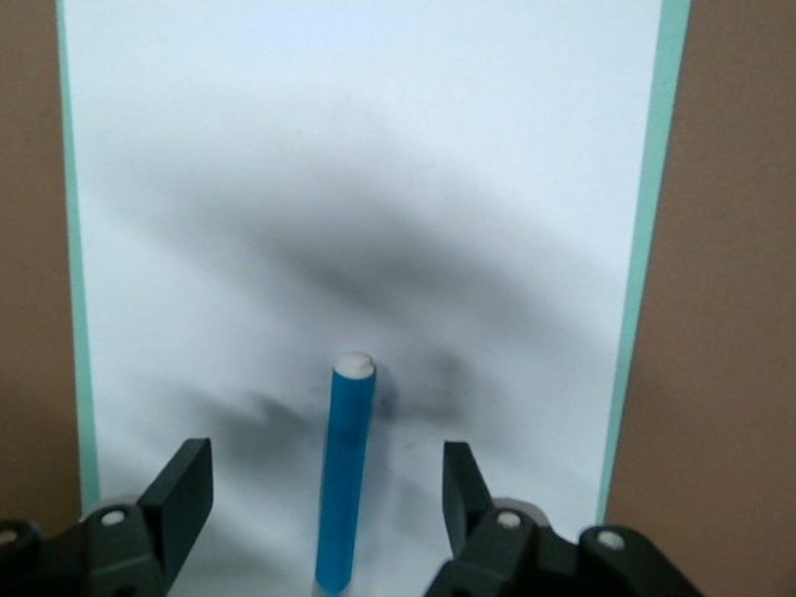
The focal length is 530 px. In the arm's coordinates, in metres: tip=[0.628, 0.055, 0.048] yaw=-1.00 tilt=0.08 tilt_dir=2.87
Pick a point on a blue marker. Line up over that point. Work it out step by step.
Blue marker: pixel (352, 390)
Where the gripper would land: (342, 416)
Offset right in the picture ~ 0.004 m
Offset up in the picture ~ 0.010 m
Picture right, in the arm's axes = (cos(yaw), sin(yaw)) = (cos(-1.00), sin(-1.00)) = (0.540, -0.841)
Picture up, in the arm's axes = (-sin(yaw), cos(yaw)) = (0.841, 0.540)
Move = offset right * picture right + offset up * picture up = 0.004 * (0.540, -0.841) + 0.010 * (0.841, 0.540) = (0.011, 0.002) m
Goal = tip + move = (0.628, 0.055) + (0.011, 0.002) = (0.639, 0.057) m
Distance to move = sqrt(0.011**2 + 0.002**2) = 0.011 m
Lined up to begin with (within 0.02 m)? 0.011 < 0.02, so yes
